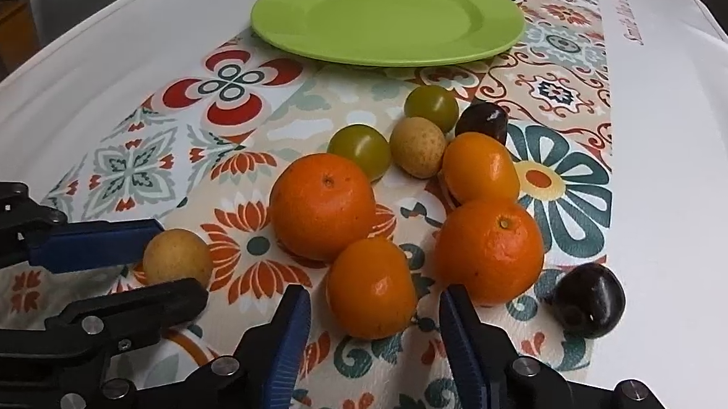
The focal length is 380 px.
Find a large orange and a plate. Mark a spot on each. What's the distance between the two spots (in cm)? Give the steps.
Large orange: at (323, 208), depth ≈ 12.9 cm
Plate: at (388, 13), depth ≈ 29.0 cm
Offset in the image plane ≈ 15.4 cm
Depth offset = 29.0 − 12.9 = 16.1 cm
Distance = √(offset in the image plane² + depth offset²) = √(15.4² + 16.1²) = 22.3 cm
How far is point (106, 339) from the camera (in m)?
0.081
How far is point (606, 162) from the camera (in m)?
0.188
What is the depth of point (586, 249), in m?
0.151
